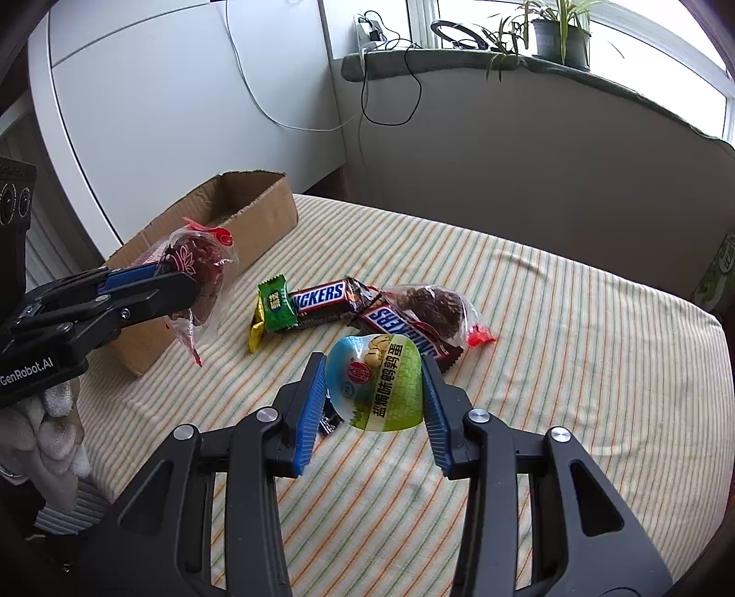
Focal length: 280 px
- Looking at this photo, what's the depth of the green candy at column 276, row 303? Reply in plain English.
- From where the picture was taken, the green candy at column 276, row 303 is about 215 mm away.
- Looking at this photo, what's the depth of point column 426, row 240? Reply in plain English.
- From where the picture was taken, point column 426, row 240 is about 276 mm away.
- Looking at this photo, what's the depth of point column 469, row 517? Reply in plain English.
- From where the picture was taken, point column 469, row 517 is about 47 mm away.
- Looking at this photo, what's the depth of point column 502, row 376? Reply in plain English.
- From where the picture was taken, point column 502, row 376 is about 172 mm away.
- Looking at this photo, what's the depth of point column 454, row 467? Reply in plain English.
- From where the picture was taken, point column 454, row 467 is about 63 mm away.
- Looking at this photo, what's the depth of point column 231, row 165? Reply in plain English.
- From where the picture was taken, point column 231, row 165 is about 471 mm away.
